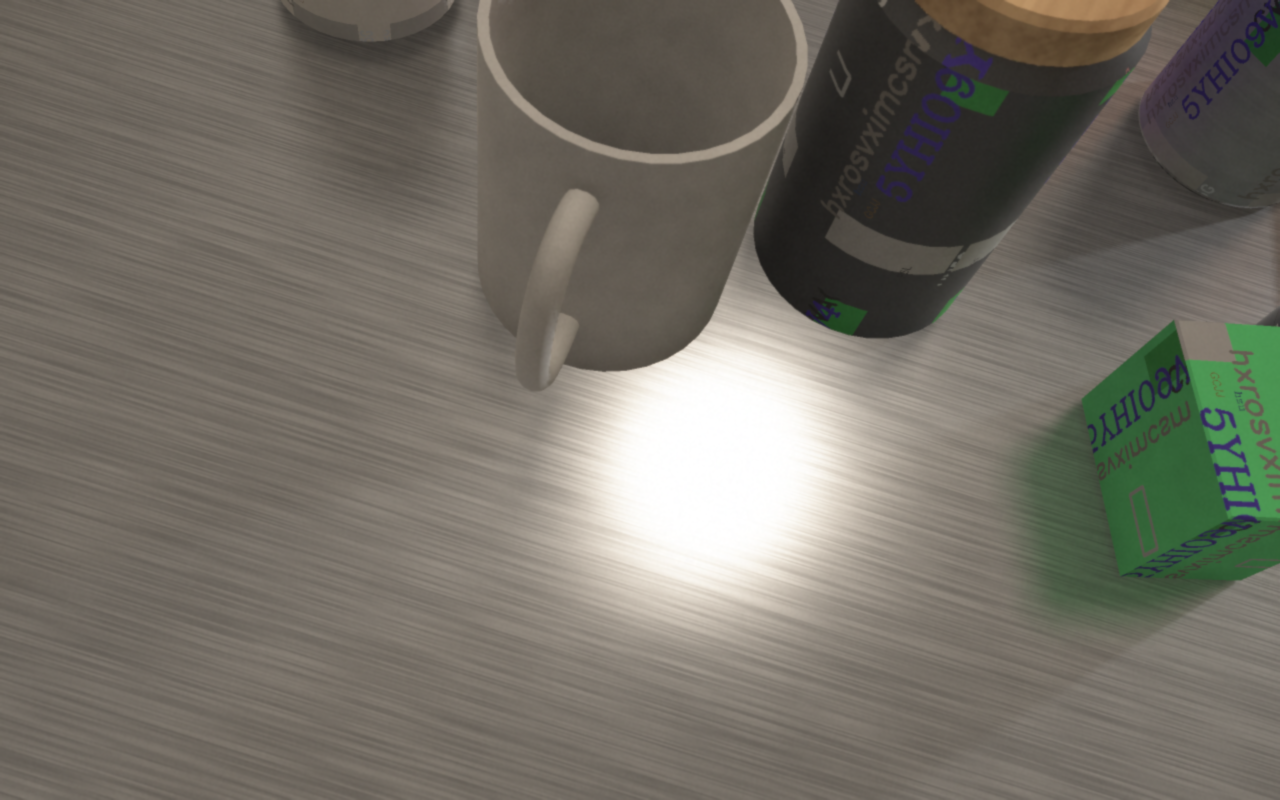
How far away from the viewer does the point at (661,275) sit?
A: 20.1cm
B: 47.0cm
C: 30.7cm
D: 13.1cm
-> C
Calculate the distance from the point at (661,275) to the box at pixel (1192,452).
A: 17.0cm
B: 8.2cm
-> A
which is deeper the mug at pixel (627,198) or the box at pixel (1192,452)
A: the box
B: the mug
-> A
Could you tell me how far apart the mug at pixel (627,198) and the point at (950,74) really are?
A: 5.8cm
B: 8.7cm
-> B
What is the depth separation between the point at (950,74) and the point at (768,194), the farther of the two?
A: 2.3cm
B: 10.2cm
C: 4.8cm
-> B
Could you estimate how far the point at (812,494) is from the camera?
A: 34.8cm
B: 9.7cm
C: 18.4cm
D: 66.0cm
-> A
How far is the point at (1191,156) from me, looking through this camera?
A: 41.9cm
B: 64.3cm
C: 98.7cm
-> A
